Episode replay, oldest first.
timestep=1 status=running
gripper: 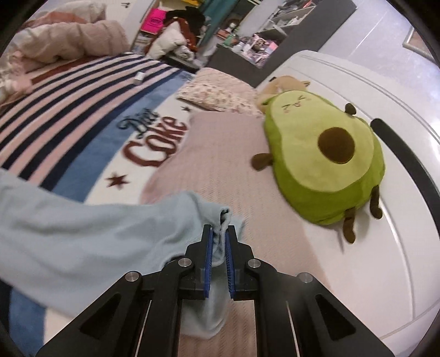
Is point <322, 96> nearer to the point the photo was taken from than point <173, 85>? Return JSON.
{"value": true}

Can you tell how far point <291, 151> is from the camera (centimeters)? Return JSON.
{"value_cm": 32.4}

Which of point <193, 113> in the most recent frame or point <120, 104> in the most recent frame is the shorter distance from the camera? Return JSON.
{"value": "point <120, 104> in the most recent frame"}

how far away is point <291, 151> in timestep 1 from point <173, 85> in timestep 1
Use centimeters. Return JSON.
{"value_cm": 59.5}

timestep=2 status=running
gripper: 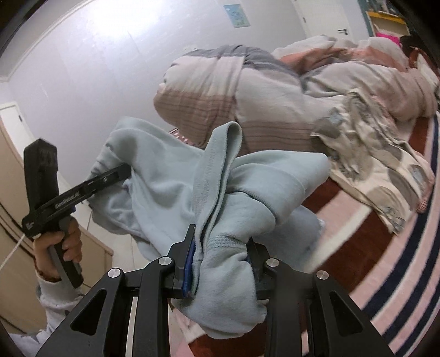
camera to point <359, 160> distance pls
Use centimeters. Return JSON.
{"value_cm": 25.5}

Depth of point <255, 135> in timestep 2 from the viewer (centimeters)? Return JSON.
{"value_cm": 35.6}

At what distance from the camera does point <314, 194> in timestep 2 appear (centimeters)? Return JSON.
{"value_cm": 29.3}

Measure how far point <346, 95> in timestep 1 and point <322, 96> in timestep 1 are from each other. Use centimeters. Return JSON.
{"value_cm": 12.2}

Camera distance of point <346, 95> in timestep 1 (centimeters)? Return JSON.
{"value_cm": 41.6}

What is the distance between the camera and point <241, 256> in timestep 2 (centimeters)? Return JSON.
{"value_cm": 8.2}

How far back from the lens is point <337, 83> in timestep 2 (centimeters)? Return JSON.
{"value_cm": 30.0}

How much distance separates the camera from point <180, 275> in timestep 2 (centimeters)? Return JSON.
{"value_cm": 7.2}

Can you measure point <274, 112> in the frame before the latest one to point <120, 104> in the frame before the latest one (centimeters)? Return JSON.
{"value_cm": 42.6}

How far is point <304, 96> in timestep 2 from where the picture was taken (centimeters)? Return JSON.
{"value_cm": 27.8}

